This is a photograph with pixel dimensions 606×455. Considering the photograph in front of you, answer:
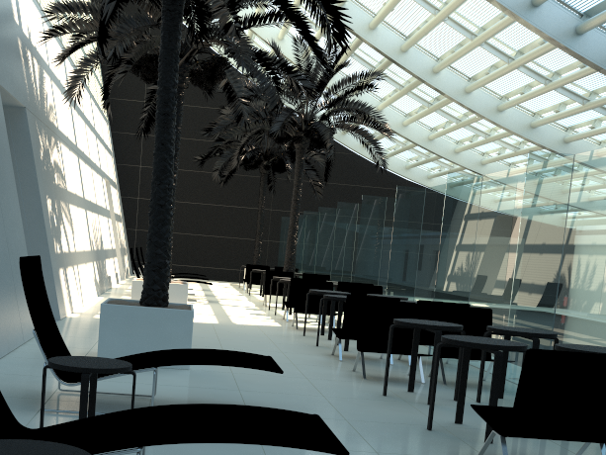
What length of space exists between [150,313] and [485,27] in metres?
12.8

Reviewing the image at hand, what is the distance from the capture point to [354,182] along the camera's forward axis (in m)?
35.2

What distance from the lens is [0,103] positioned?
1117cm

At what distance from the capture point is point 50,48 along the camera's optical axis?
17.9 metres

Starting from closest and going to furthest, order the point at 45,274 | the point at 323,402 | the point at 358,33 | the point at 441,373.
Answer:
the point at 323,402 < the point at 441,373 < the point at 45,274 < the point at 358,33

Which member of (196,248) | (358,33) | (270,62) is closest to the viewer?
(270,62)

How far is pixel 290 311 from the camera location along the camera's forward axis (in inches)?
741

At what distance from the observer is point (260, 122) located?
69.2ft

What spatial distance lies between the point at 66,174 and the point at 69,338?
684 cm

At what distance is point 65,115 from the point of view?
18671mm

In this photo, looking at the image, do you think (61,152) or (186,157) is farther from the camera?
(186,157)

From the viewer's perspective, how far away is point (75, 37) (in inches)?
643

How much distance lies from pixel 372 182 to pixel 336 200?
1.58 metres

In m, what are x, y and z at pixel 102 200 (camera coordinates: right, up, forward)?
(-5.77, 0.78, 24.75)

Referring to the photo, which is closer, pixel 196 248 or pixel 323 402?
pixel 323 402

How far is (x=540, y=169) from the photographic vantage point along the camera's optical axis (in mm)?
9694

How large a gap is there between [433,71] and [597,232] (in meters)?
14.1

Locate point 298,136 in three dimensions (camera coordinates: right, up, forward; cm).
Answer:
(-15, 228, 2279)

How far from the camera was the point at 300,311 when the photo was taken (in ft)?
49.6

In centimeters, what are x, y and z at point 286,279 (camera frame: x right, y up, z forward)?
(-39, -118, 1957)

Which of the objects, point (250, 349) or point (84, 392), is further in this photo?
point (250, 349)

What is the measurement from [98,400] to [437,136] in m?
22.2

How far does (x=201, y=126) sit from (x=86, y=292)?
17.8 m
